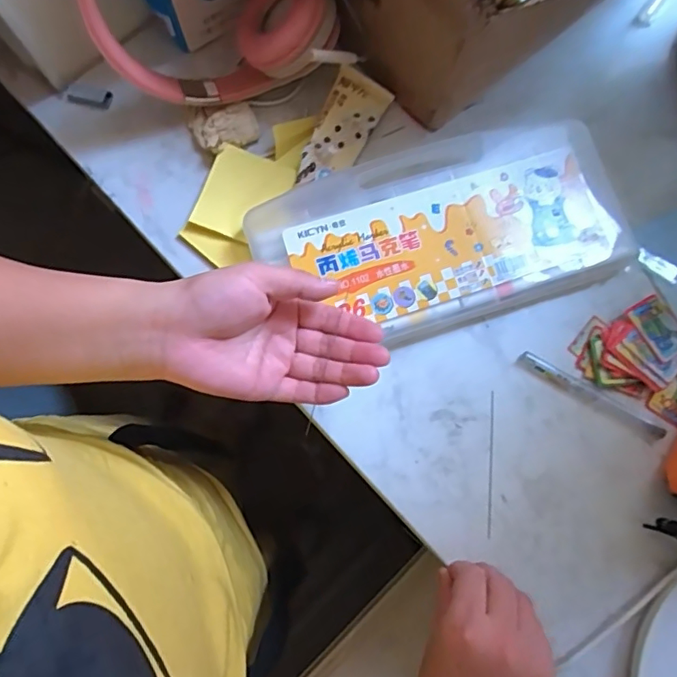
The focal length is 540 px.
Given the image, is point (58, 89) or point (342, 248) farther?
point (58, 89)

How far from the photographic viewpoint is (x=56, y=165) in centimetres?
120.3

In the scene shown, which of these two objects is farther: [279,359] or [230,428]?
[230,428]

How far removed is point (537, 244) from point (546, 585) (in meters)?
0.253

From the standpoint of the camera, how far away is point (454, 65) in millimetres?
389

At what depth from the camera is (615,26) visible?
1.602 feet

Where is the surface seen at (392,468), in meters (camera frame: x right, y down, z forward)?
(0.041, 0.099, 0.411)

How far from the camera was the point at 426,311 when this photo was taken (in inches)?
16.10

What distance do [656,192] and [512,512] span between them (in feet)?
0.968

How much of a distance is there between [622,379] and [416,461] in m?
0.171

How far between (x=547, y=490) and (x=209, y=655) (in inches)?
10.30

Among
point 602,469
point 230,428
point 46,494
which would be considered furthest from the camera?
point 230,428

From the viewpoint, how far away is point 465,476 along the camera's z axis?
41.2 centimetres

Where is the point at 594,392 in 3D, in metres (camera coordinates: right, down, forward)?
(0.198, 0.041, 0.418)

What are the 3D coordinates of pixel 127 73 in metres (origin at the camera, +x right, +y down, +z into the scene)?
(-0.156, -0.197, 0.400)

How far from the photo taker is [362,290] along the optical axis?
408 millimetres

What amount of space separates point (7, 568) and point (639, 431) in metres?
0.417

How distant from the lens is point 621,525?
40.1cm

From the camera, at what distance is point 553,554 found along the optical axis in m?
0.397

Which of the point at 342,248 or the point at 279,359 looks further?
the point at 342,248

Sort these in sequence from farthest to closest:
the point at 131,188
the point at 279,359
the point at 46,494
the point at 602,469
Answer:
1. the point at 131,188
2. the point at 602,469
3. the point at 279,359
4. the point at 46,494

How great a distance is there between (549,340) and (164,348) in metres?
0.296

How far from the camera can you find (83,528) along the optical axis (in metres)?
0.241
